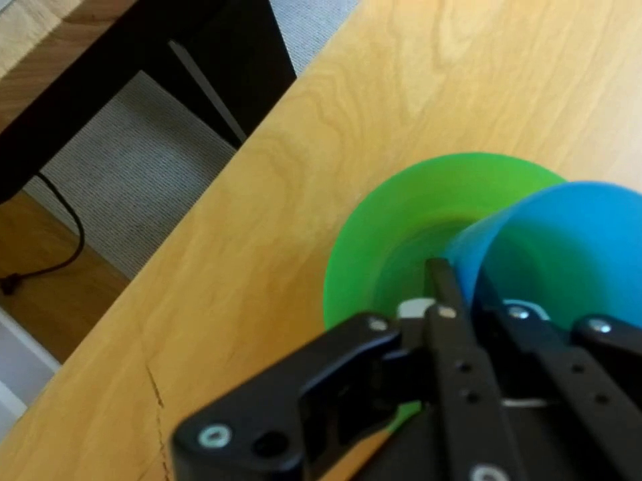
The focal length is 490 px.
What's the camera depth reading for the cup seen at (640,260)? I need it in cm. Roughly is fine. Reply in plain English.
It's roughly 16 centimeters from the lens.
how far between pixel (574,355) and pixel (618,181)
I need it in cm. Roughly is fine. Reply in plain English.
Looks like 17 centimeters.
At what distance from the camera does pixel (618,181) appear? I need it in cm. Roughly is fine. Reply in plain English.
It's 23 centimeters away.
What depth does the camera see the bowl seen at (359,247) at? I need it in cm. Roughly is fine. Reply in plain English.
Roughly 21 centimeters.
